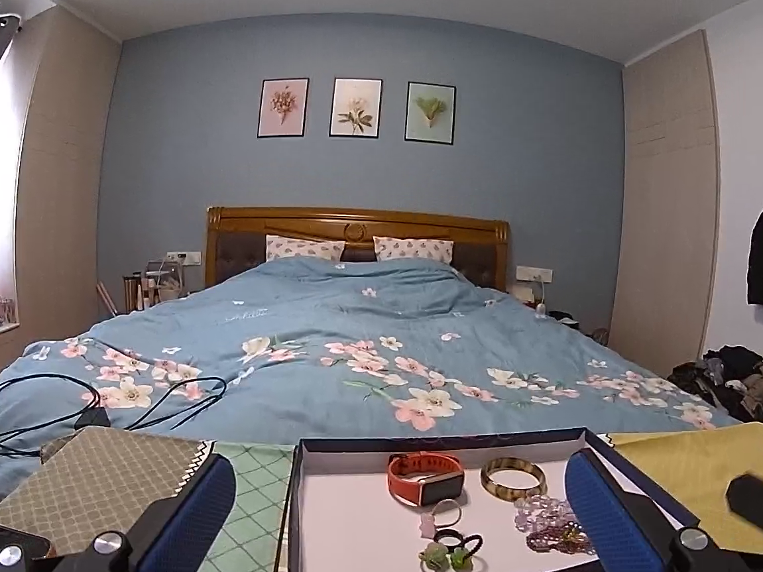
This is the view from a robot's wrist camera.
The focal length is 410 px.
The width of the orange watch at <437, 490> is 6.3 cm.
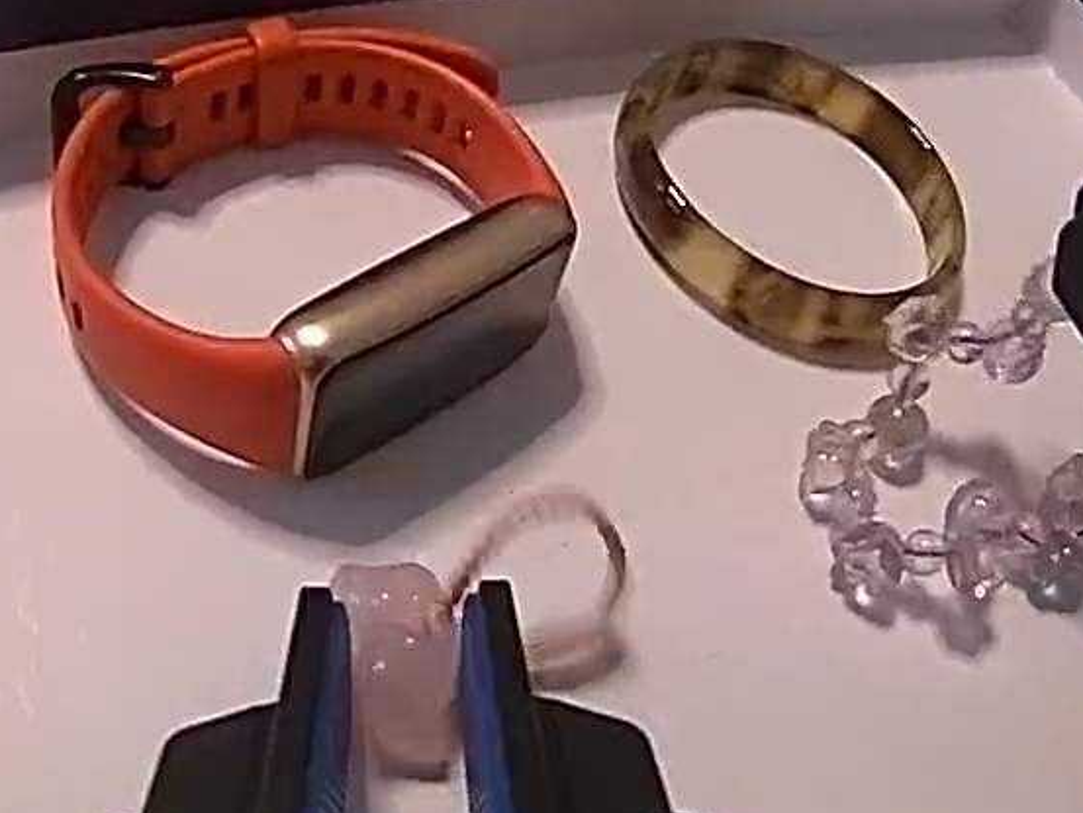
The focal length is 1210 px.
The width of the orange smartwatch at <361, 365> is 6.5 cm.
